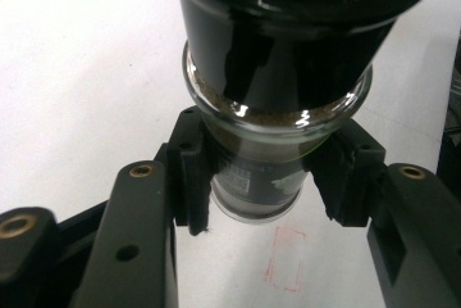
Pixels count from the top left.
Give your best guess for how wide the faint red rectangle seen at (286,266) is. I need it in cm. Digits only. 2.4
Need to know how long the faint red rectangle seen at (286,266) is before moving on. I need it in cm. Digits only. 4.3
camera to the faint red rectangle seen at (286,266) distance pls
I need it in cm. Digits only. 20.9
